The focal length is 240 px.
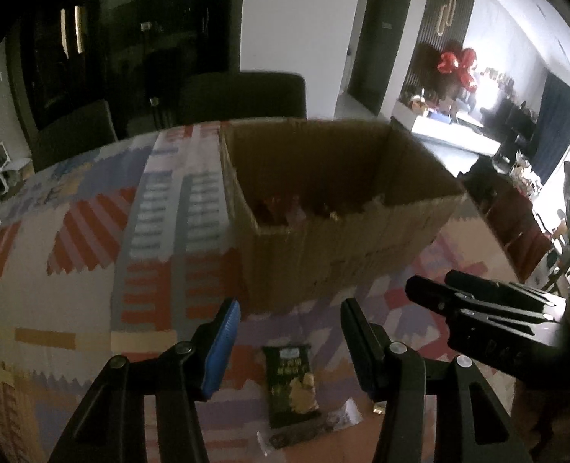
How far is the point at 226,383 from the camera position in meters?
0.204

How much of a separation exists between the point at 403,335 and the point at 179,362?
276mm

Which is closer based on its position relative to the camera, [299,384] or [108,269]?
[299,384]

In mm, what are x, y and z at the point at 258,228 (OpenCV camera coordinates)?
(-16, -2, 140)

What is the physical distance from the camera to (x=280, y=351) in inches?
8.75

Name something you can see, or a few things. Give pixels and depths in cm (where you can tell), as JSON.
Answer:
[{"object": "patchwork-patterned tablecloth", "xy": [82, 251]}, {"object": "dark green snack packet", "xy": [291, 385], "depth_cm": 20.1}]

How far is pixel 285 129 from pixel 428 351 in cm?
32.5

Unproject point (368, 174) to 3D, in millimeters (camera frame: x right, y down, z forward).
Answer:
(126, -88, 336)

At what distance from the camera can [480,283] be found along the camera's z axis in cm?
13.6

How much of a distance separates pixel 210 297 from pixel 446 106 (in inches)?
114.00

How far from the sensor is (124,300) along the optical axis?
0.805ft

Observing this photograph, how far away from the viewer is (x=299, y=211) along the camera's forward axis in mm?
319

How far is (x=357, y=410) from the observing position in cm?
19.1

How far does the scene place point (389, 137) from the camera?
0.953 ft

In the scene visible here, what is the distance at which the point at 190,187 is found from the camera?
382mm

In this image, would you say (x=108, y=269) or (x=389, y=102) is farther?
(x=389, y=102)

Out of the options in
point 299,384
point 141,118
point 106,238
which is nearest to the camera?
point 299,384

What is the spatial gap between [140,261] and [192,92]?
50.7 centimetres
